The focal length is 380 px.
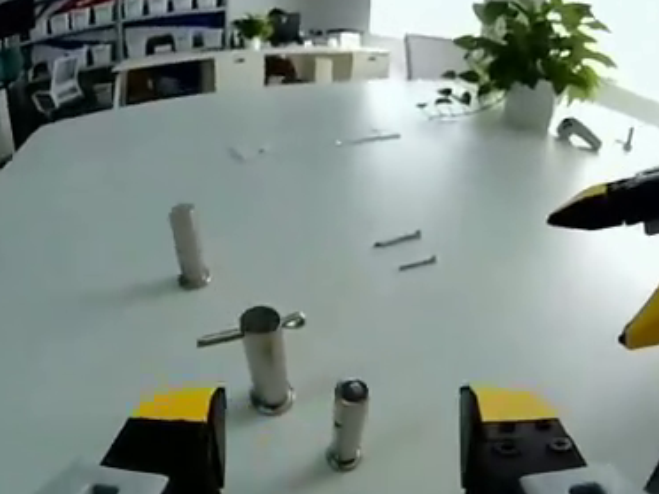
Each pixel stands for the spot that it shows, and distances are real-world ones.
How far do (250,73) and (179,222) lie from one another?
9.124ft

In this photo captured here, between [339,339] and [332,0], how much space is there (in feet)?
17.485

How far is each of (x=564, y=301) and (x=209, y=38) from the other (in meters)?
5.263

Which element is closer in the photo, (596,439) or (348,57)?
(596,439)

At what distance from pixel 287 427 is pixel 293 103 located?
0.796m

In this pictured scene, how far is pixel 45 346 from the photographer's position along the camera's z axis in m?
0.212

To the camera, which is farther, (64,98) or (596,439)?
(64,98)

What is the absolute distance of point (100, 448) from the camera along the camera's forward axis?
6.27 inches

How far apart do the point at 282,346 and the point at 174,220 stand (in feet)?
0.440

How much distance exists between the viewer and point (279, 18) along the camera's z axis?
3.219 meters

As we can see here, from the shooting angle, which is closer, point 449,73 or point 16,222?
point 16,222

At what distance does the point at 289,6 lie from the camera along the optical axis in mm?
4607

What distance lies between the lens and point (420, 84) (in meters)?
1.228

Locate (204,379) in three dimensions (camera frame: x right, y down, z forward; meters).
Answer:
(-0.077, 0.082, 0.212)

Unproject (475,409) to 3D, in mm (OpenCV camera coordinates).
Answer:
(41, 46, 93)

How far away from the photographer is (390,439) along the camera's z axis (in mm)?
183

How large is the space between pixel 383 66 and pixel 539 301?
322.5 centimetres

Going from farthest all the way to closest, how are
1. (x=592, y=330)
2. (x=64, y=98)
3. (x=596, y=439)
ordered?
(x=64, y=98) > (x=592, y=330) > (x=596, y=439)

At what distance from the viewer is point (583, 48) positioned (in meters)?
0.620

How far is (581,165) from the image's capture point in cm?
59.3

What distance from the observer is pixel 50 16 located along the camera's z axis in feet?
10.736

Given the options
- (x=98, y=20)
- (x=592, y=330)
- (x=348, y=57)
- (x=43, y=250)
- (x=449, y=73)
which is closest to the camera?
(x=592, y=330)

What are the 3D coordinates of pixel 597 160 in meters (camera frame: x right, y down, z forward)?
(0.572, -0.178, 0.637)
